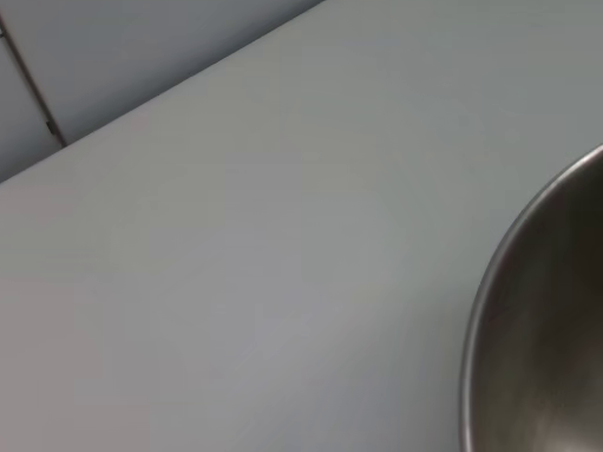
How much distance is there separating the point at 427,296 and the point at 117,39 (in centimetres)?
18.6

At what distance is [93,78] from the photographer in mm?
345

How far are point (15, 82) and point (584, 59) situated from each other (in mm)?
268

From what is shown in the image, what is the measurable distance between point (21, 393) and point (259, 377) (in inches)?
3.60

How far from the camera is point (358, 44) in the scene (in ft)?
1.209

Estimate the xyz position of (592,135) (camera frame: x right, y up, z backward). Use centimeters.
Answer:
(13.1, 4.1, -32.7)

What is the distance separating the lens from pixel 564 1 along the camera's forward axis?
375 millimetres

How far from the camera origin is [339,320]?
0.286m

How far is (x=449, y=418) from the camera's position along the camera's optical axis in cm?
26.2

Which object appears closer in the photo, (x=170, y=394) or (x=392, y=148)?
(x=170, y=394)

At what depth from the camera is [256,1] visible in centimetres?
37.2

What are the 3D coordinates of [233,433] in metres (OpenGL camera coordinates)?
(-0.025, -0.076, -0.264)

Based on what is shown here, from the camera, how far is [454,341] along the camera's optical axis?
0.911ft

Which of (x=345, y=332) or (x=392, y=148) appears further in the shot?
(x=392, y=148)

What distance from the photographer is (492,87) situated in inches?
13.63

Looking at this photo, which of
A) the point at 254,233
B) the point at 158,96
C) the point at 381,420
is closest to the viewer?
the point at 381,420

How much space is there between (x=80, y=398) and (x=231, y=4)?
205 mm

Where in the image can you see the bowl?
(584, 375)
